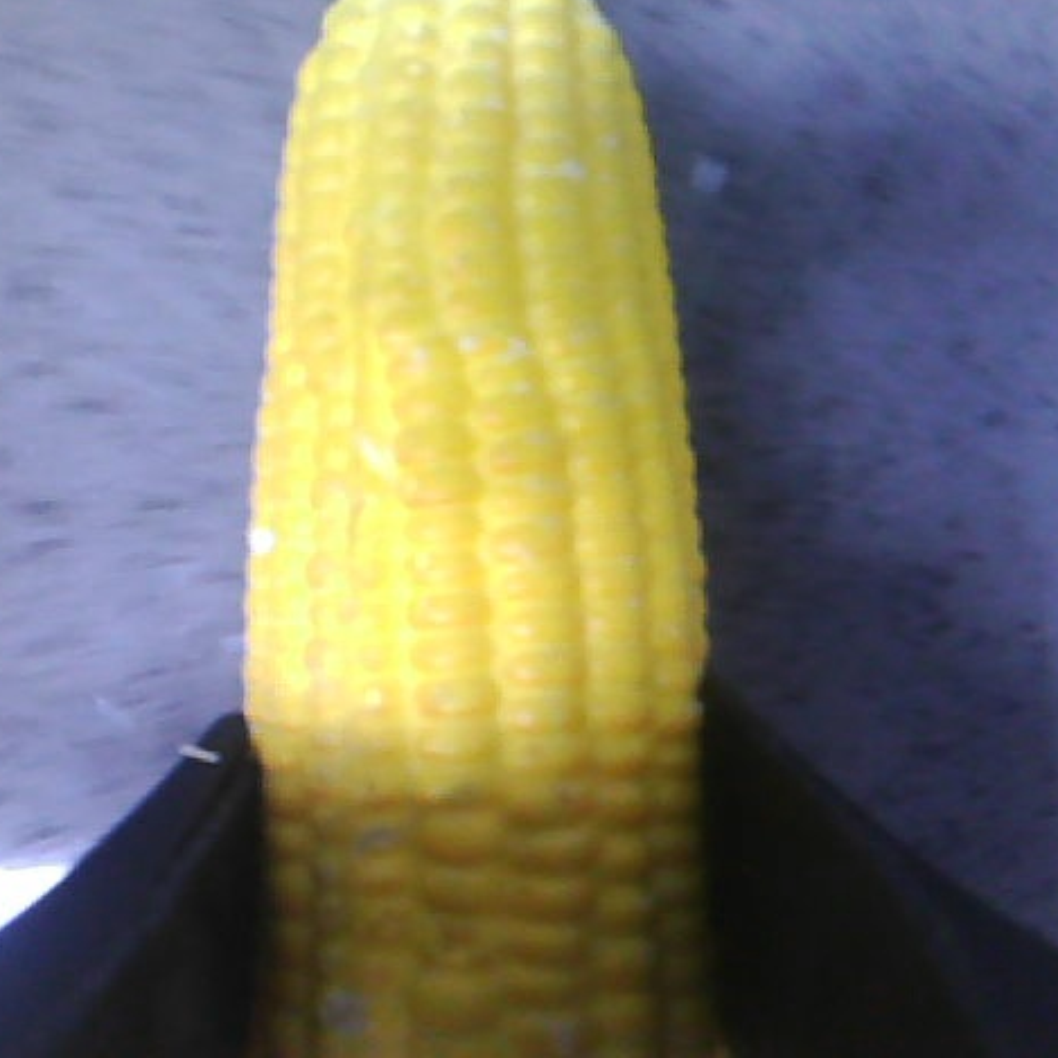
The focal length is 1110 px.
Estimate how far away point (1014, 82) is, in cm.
16.4
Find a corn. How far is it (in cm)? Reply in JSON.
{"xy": [472, 495], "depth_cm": 9.1}
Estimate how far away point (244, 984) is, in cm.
9.8
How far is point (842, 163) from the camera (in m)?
0.164
